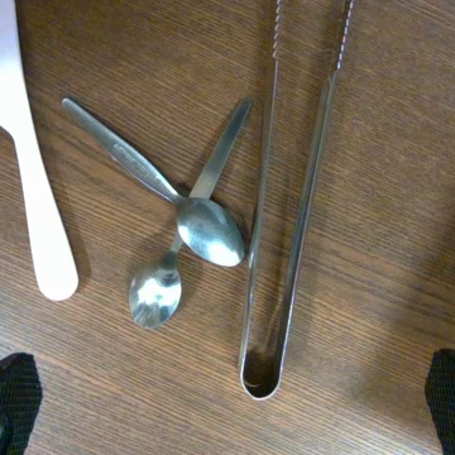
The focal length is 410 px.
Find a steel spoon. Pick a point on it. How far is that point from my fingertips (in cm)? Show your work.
Where the fingertips would meet: pixel (231, 374), depth ~ 9.5 cm
Steel spoon: pixel (207, 228), depth ~ 22.0 cm
Forward = object depth - fingertip depth = 22.0 - 9.5 = 12.5 cm
Right of the fingertips ~ -1.4 cm
Down from the fingertips ~ -3.4 cm
Straight-line distance = sqrt(forward**2 + right**2 + down**2) = sqrt(12.5**2 + (-1.4)**2 + (-3.4)**2) = 13.0 cm
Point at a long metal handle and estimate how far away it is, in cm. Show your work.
Position in the image: (135, 163)
Opposite edges: (63, 99), (177, 201)
Span in pixels = sqrt((177 - 63)**2 + (201 - 99)**2) = 153 px
Actual span ~ 8.6 cm
Depth = focal length * actual span / span in pixels = 410 * 8.6 / 153 = 23.0 cm
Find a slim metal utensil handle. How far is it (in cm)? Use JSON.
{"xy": [262, 389], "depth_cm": 23.0}
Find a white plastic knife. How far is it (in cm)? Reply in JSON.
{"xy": [9, 106], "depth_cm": 22.6}
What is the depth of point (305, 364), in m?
0.23
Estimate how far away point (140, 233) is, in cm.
23.0
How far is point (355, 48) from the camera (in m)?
0.24
